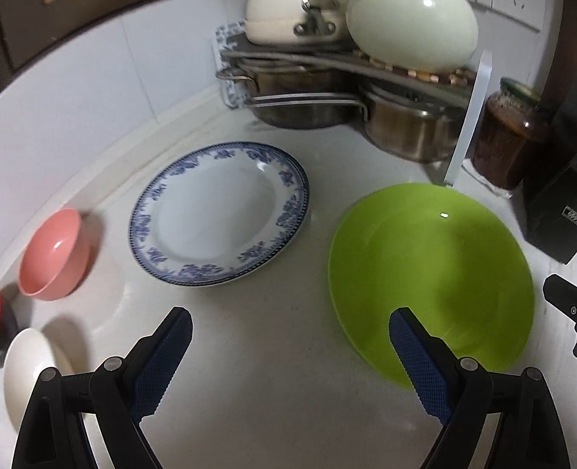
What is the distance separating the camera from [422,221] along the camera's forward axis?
0.245 meters

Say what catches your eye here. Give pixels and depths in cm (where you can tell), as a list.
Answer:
- white bowl [26,372]
- blue-rimmed white plate [220,212]: 28.0 cm
- pink bowl [54,261]
- cream pot [413,24]
- green plate [430,276]: 21.1 cm

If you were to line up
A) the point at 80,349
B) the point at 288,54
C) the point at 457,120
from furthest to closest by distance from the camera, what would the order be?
1. the point at 288,54
2. the point at 457,120
3. the point at 80,349

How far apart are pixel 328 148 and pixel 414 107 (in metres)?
0.130

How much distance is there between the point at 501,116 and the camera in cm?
20.9

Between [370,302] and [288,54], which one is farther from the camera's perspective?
[288,54]

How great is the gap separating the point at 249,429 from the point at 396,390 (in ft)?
0.369

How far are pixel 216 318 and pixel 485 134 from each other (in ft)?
1.233

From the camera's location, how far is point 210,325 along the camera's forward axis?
20.6 centimetres

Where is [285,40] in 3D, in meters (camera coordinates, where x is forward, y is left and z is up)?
(0.270, 0.005, 0.247)

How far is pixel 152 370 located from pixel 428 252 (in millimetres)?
238

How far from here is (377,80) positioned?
26.0 centimetres

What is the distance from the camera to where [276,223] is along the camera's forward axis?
25.7cm

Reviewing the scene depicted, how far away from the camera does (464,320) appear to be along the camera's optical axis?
181mm

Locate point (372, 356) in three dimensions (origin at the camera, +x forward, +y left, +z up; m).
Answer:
(0.163, -0.059, -0.085)

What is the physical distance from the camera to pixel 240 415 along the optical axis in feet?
0.522

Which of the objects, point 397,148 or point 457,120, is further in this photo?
point 397,148

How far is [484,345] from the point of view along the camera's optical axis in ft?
0.522
